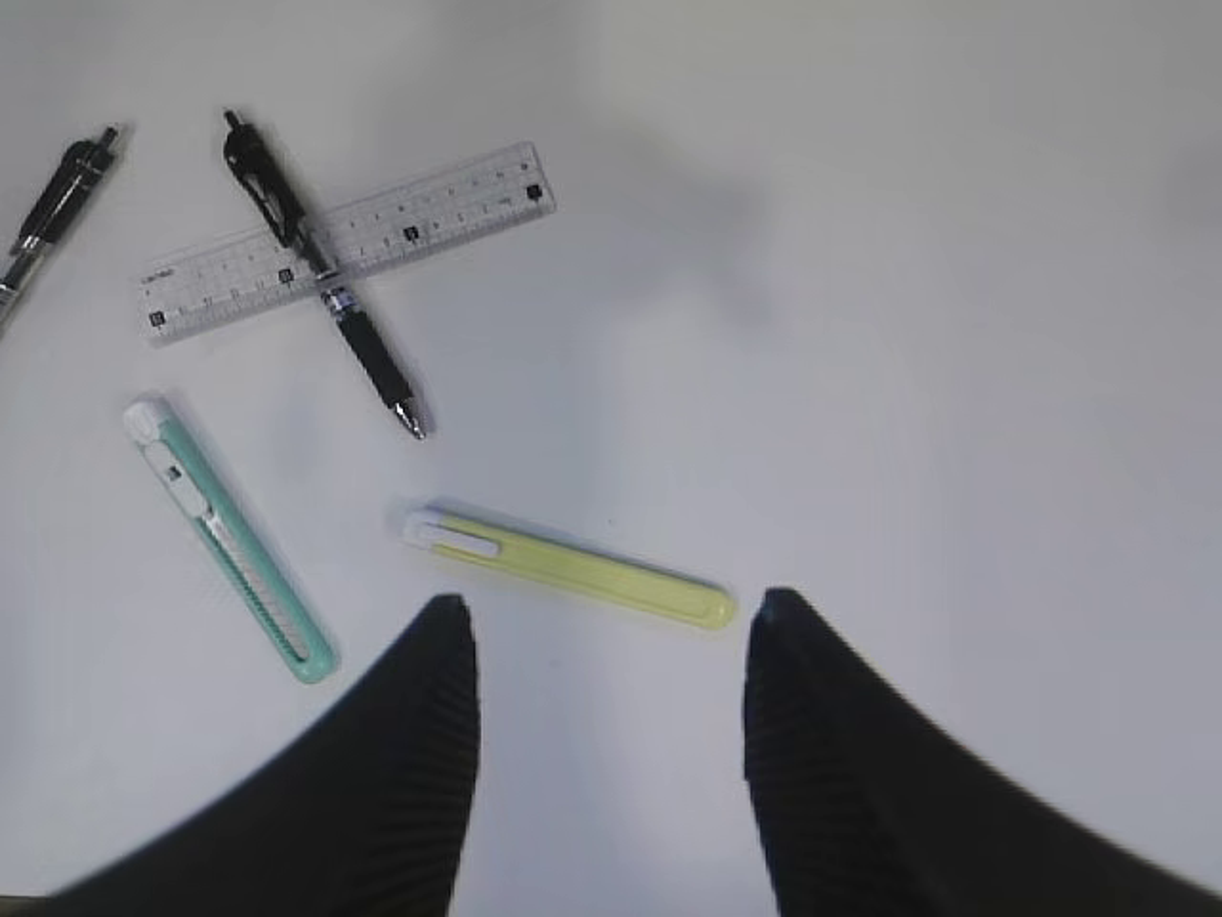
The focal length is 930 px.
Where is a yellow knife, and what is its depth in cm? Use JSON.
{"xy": [569, 568], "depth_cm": 35.4}
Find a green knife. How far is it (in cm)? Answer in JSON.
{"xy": [230, 541], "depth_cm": 36.4}
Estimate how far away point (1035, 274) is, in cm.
35.1
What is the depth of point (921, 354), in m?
0.354
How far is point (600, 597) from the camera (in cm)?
36.0
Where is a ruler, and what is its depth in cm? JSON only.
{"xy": [354, 239], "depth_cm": 36.3}
